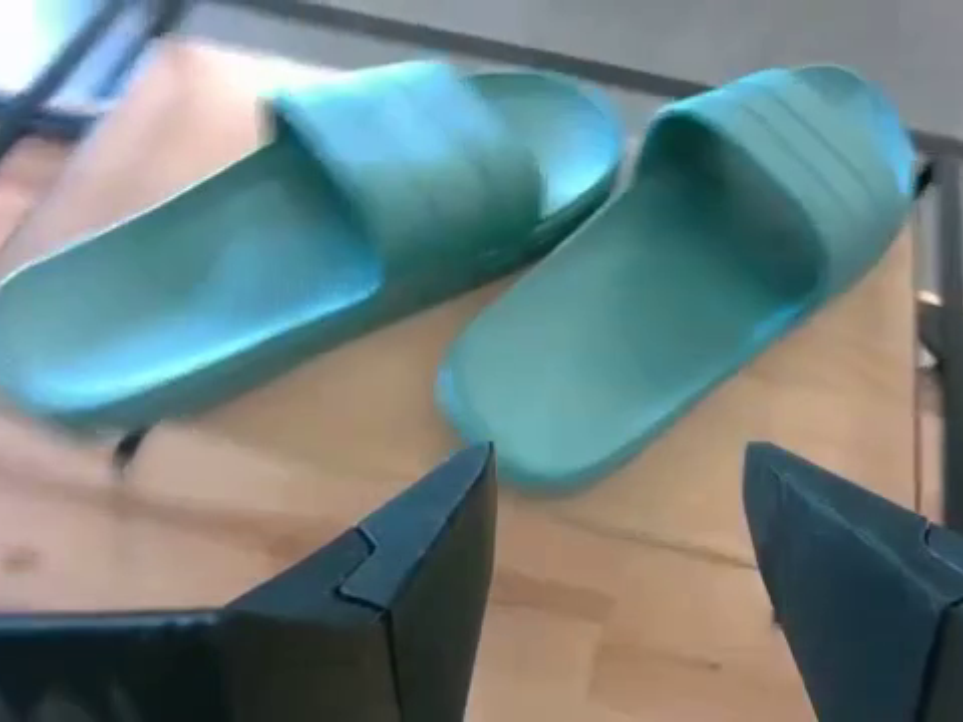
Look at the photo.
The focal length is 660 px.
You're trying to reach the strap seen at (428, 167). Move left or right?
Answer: Left, as far as I can tell.
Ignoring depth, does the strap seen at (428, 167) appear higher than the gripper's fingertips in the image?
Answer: Yes.
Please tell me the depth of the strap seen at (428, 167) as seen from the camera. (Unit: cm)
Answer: The camera is 25.7 centimetres from the strap seen at (428, 167).
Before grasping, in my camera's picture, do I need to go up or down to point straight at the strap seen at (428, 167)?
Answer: Looks like up.
